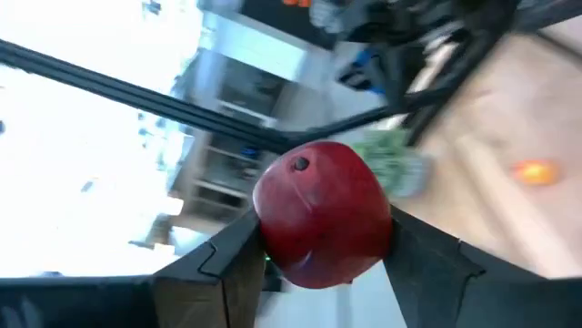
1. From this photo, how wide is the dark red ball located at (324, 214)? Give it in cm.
3.9 cm
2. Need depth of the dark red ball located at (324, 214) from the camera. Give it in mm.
78 mm
